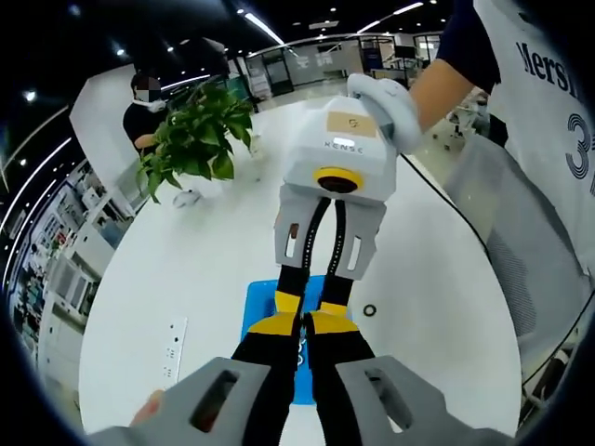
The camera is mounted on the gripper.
Report the point-to-point distance between pixel (353, 331) and the container near (255, 310).
a. 12.6 cm
b. 21.1 cm
Answer: b. 21.1 cm
Depth to the green leafy plant near (195, 140), please.
a. 163.2 cm
b. 37.7 cm
c. 339.6 cm
d. 78.4 cm
Answer: b. 37.7 cm
Camera-to-container near (255, 310) range?
a. 44.0 cm
b. 25.5 cm
Answer: b. 25.5 cm
I need to know: is pixel (218, 244) nearer the camera than pixel (376, 204) is?
a. Yes
b. No
Answer: b. No
Which is further off, pixel (353, 331) or pixel (440, 176)?
a. pixel (440, 176)
b. pixel (353, 331)
Answer: a. pixel (440, 176)
